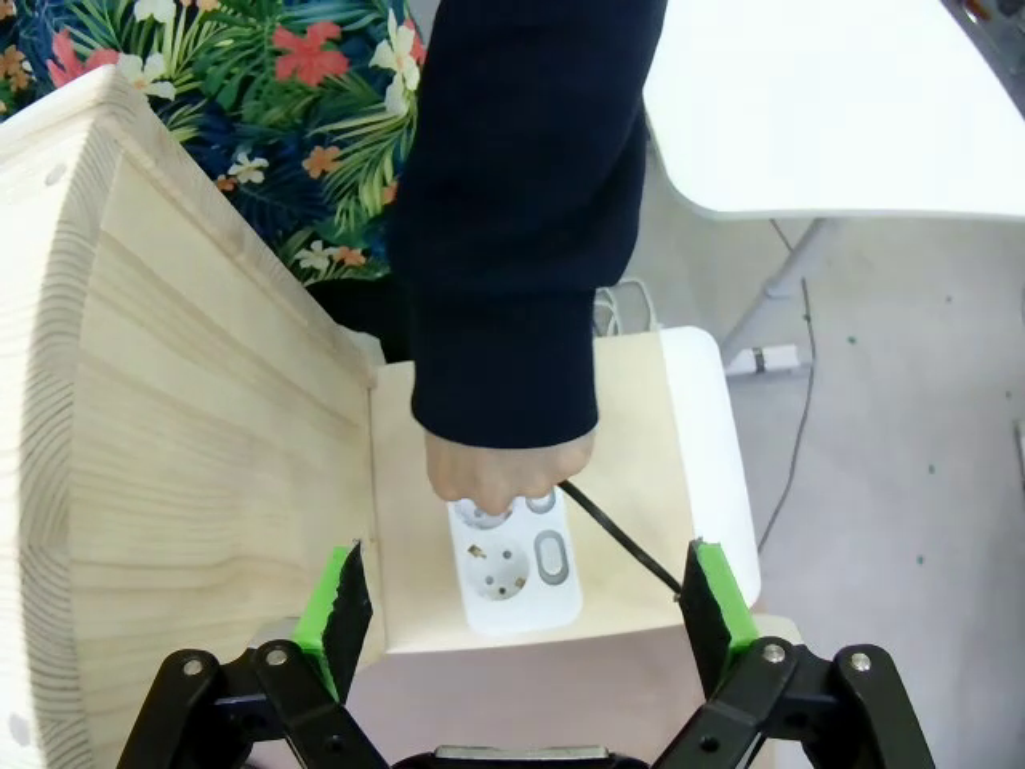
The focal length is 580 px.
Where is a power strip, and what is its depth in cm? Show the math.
Position in the image: (516, 563)
Edge pixels: (456, 573), (573, 555)
Size in pixels = √((573 − 456)² + (573 − 555)²) = 118 px
Physical size ≈ 6.9 cm
Depth = focal length × physical size ÷ size in pixels = 580 × 6.9 ÷ 118 = 33.9 cm
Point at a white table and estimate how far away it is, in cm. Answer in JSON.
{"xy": [833, 96], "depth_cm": 53.4}
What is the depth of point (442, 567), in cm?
36.3
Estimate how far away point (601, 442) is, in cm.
38.3
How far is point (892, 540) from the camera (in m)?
1.21
